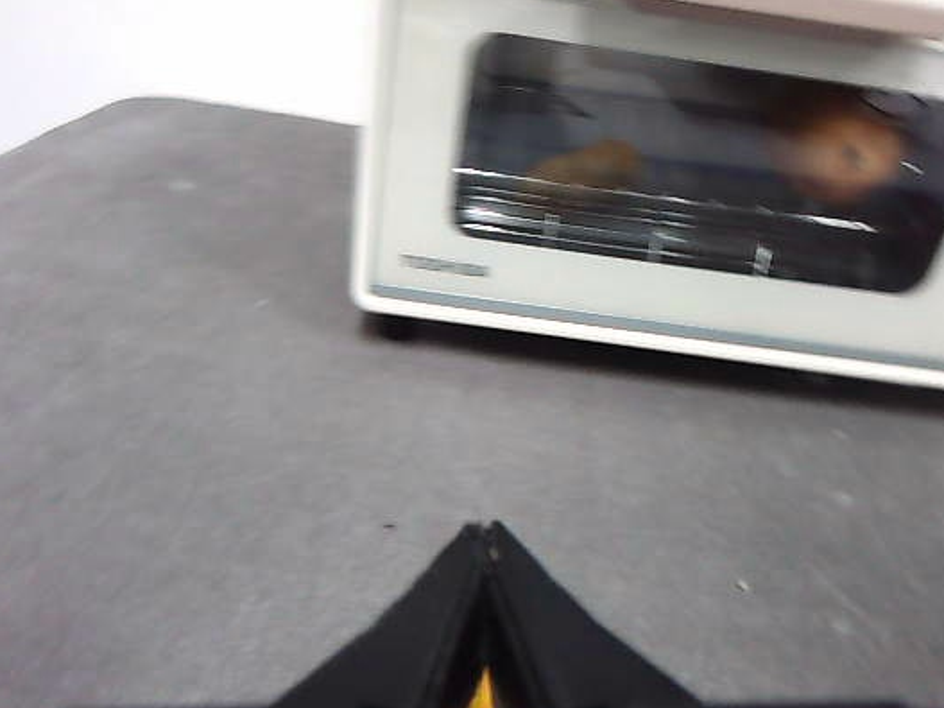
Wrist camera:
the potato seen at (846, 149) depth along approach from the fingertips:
10 inches
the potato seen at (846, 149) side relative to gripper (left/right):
right
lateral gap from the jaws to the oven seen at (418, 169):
left by 1 inch
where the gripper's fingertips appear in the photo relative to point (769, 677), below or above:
above
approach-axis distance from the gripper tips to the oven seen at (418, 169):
10 inches
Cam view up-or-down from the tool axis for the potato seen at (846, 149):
up
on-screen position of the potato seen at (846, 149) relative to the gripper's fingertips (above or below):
above
